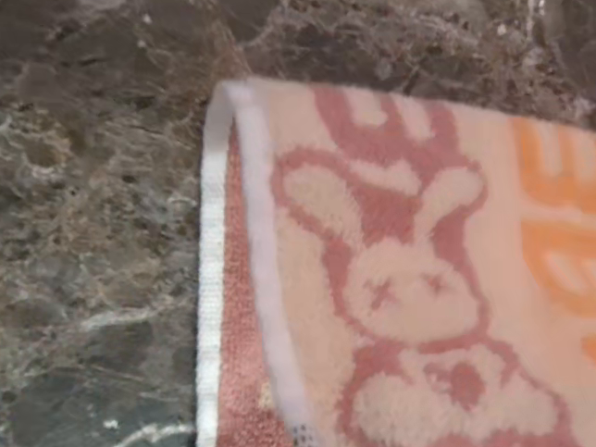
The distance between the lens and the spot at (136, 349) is 0.171 m.
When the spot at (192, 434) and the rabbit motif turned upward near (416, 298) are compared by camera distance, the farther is the spot at (192, 434).
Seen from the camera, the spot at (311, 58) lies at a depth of 0.177 m.
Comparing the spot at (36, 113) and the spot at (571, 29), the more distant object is the spot at (571, 29).
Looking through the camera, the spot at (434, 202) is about 0.155 m away.
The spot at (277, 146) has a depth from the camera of 0.142 m.
